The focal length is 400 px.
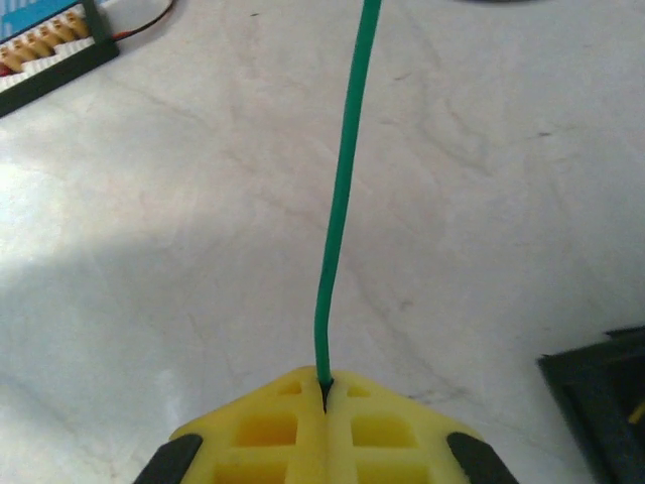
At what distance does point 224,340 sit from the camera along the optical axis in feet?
0.908

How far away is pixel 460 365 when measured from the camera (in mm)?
247

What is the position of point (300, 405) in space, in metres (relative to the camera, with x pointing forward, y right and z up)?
(0.074, -0.003, -0.030)

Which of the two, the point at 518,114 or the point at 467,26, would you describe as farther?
the point at 467,26

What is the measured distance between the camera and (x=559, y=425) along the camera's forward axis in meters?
0.229

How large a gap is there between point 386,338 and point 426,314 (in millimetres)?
31

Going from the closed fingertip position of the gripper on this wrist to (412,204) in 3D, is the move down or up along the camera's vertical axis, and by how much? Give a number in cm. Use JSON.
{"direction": "up", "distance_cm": 6.3}

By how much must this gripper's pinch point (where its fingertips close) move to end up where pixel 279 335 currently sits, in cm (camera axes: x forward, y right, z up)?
(17.9, -2.8, -2.8)

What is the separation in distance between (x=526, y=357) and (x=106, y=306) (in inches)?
11.65

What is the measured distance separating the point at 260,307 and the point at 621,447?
21.3cm

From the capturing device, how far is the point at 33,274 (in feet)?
1.045

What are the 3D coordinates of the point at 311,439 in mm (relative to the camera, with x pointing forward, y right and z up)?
(64, -1, -32)

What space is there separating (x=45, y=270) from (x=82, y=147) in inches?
4.40

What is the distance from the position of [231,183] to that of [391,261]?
0.139 meters

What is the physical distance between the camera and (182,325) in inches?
11.22

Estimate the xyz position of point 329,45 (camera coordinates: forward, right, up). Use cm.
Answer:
(33.6, 1.0, 16.8)

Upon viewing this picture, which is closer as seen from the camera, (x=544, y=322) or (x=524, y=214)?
(x=544, y=322)

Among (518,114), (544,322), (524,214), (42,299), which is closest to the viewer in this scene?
(544,322)

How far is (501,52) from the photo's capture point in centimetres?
30.6

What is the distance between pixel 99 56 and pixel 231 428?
410 mm

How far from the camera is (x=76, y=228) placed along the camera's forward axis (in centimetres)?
32.4

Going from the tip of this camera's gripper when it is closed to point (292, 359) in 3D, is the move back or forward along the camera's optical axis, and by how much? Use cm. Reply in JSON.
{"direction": "forward", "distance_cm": 17.2}

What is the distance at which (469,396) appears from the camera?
0.241 m

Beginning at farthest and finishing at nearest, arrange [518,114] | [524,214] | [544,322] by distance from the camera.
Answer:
[518,114], [524,214], [544,322]

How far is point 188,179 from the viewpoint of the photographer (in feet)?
1.048

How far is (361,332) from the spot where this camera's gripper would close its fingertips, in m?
0.174

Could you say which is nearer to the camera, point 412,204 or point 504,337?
point 504,337
